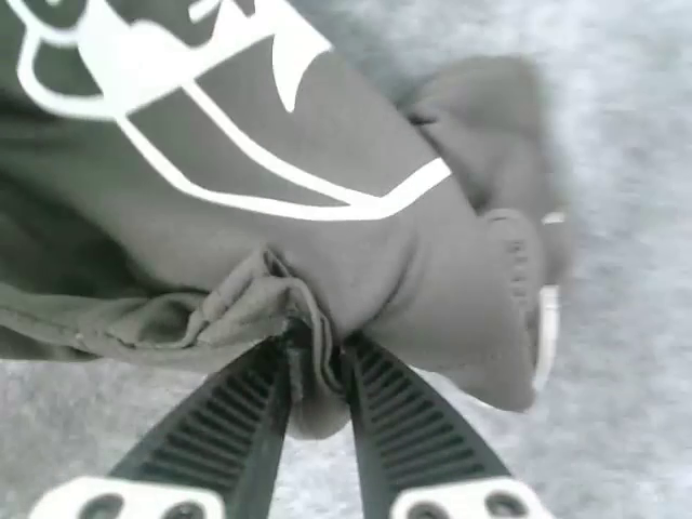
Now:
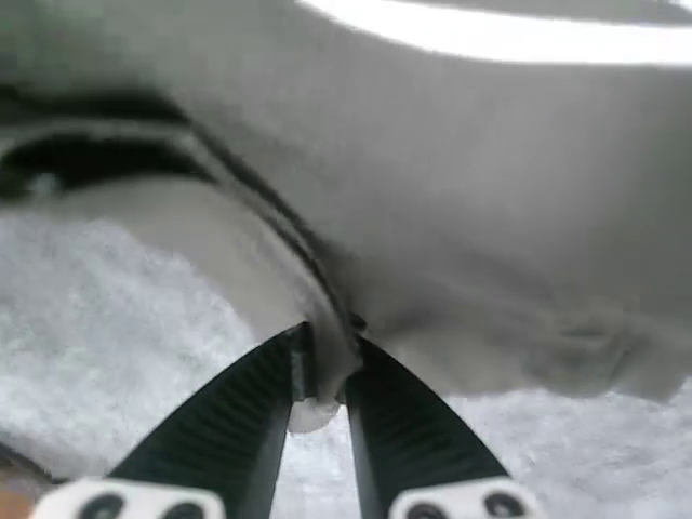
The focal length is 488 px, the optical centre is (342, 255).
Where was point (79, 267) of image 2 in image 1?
[88, 428]
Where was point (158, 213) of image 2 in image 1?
[155, 374]
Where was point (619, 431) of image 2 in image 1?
hidden
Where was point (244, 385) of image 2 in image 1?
on the gripper
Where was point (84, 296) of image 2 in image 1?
[89, 453]
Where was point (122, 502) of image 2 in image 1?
on the gripper
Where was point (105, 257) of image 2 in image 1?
[110, 416]
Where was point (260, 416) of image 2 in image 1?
on the gripper
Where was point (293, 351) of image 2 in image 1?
on the gripper
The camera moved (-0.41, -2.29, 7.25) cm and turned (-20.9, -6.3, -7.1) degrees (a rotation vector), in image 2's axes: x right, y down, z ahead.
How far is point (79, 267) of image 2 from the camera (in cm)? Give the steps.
Same point in image 1: (88, 428)
Lens distortion: small
With the camera's turn undone = (88, 428) rotated by (20.9, 6.3, 7.1) degrees = (156, 214)
Shift in x = 156 - 79 = 77 px
Pixels from centre = 156 - 342 = -186 px
Depth = (focal length * move right - pixels from centre * move ahead) / shift = (488 * (-0.41) - (-186) * 7.25) / 77 = (-200.08 - (-1348.5)) / 77 = 1148.42 / 77 = 14.9 cm
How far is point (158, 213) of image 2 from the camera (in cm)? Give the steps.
Same point in image 1: (155, 374)
Lens distortion: small
With the camera's turn undone = (155, 374) rotated by (20.9, 6.3, 7.1) degrees = (215, 173)
Shift in x = 215 - 158 = 57 px
Pixels from centre = 215 - 342 = -127 px
Depth = (focal length * move right - pixels from centre * move ahead) / shift = (488 * (-0.41) - (-127) * 7.25) / 57 = (-200.08 - (-920.75)) / 57 = 720.67 / 57 = 12.6 cm
